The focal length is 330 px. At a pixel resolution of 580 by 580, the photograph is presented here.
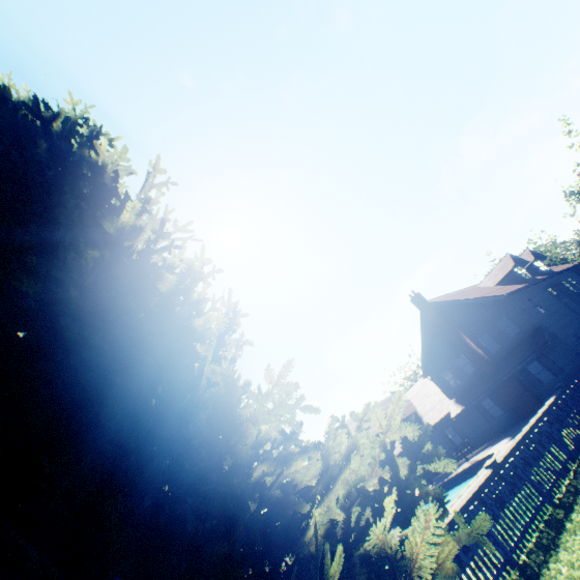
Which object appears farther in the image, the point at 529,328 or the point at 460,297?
the point at 460,297

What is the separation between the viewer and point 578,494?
799cm

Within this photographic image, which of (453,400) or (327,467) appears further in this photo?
(453,400)

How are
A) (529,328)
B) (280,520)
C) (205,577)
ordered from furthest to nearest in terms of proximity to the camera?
1. (529,328)
2. (280,520)
3. (205,577)

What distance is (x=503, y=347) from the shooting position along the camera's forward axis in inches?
970

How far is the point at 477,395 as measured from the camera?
84.0 ft

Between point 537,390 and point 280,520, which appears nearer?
point 280,520

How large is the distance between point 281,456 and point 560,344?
26.5 meters

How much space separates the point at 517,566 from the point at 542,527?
56.6 inches

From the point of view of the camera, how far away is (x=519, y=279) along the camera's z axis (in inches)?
1134

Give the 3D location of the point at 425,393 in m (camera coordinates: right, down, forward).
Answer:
(14.18, 10.77, 34.31)

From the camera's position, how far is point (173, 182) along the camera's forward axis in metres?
6.68

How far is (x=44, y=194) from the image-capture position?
4.49m

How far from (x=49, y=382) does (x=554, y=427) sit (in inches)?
546

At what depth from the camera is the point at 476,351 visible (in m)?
25.8

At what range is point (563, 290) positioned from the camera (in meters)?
28.9

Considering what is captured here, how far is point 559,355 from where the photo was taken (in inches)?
862

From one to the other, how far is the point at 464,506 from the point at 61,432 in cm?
1292

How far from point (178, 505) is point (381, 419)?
1.89m

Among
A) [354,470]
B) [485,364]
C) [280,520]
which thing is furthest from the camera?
[485,364]

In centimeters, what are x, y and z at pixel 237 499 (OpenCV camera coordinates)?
(-26, 104, 167)

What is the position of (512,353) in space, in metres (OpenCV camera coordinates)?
(16.39, 4.69, 23.92)

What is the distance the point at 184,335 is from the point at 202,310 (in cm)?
168
